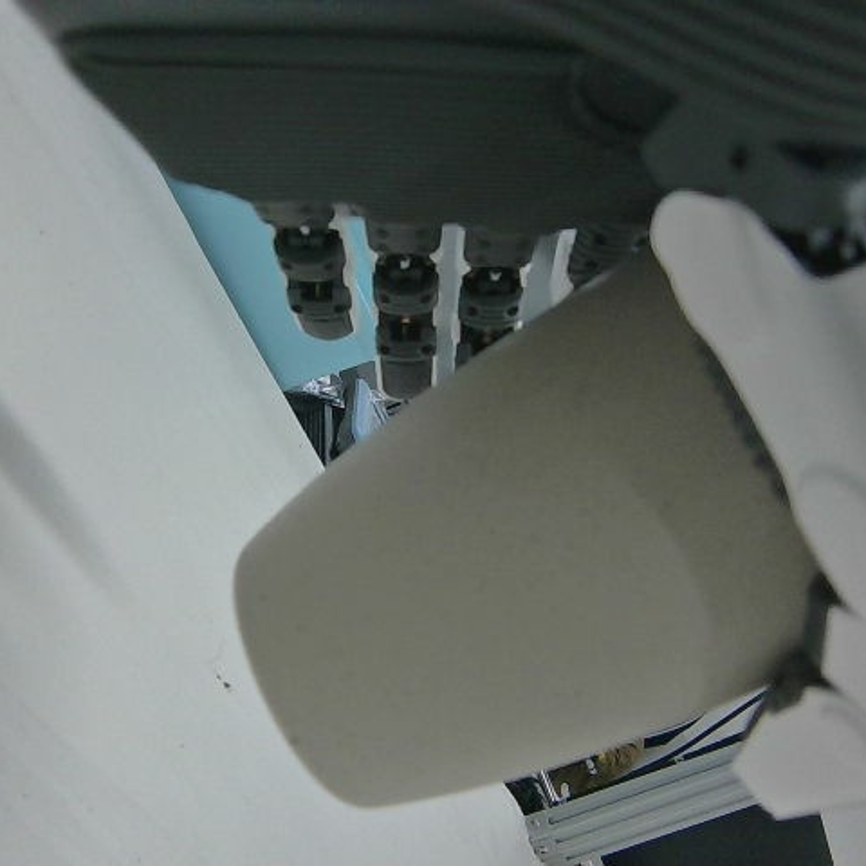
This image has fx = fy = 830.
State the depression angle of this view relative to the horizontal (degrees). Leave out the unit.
6

